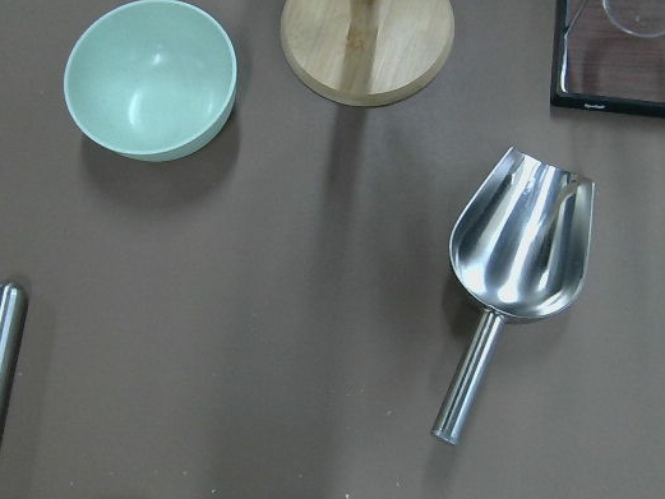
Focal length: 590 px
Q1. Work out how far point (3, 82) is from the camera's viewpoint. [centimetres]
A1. 52.7 cm

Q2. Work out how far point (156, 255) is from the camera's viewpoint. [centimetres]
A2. 47.5 cm

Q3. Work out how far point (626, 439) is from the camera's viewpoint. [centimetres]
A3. 41.7 cm

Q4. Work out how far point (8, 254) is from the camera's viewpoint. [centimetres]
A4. 48.2 cm

